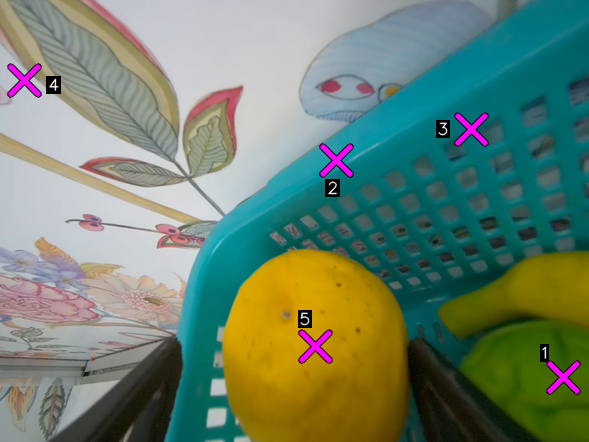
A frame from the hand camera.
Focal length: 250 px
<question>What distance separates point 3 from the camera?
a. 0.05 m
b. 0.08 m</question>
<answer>b.</answer>
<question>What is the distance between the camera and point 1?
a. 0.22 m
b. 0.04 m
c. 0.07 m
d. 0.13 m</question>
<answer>c.</answer>
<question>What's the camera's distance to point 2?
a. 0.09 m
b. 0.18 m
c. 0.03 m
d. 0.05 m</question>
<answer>a.</answer>
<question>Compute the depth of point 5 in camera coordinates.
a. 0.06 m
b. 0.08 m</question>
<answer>b.</answer>
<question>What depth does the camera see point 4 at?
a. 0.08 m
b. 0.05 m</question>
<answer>a.</answer>
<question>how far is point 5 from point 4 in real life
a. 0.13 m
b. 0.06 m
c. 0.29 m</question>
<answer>a.</answer>
